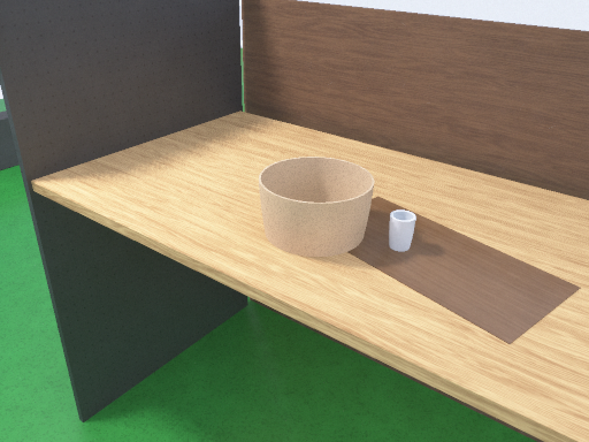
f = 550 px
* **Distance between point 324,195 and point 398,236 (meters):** 0.22
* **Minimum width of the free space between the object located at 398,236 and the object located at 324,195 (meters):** 0.04
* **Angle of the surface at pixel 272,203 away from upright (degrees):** 4
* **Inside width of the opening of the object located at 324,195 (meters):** 0.22
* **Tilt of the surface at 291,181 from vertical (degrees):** 5
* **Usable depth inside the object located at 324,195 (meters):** 0.11
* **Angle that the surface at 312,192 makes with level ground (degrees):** 84
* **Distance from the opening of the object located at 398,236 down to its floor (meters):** 0.06
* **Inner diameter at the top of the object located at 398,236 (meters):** 0.04
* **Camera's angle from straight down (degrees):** 62
